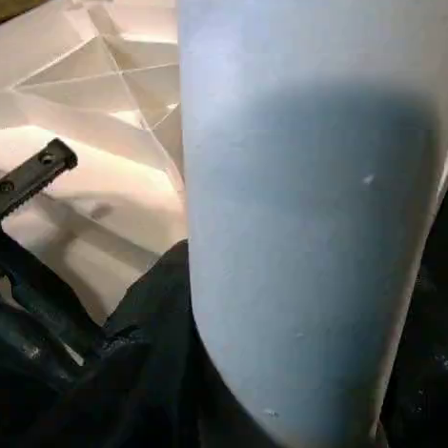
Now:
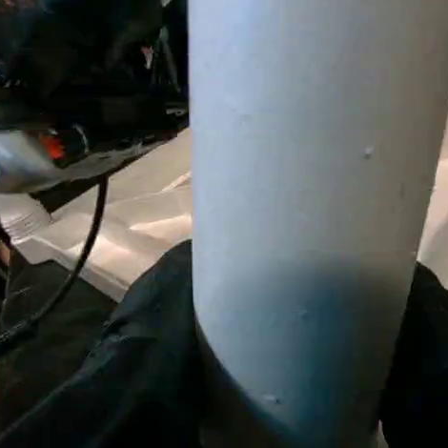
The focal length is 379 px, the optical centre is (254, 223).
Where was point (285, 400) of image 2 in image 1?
moved
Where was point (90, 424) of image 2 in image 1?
on the gripper
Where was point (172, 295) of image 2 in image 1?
on the gripper
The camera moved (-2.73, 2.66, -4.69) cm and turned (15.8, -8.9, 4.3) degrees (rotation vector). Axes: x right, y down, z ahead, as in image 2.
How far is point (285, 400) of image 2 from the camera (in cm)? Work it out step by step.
In image 1: it moved, so can't triangulate
Depth: about 6.8 cm
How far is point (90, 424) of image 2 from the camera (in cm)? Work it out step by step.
In image 1: it moves with the camera, so can't triangulate
Depth: about 4.9 cm
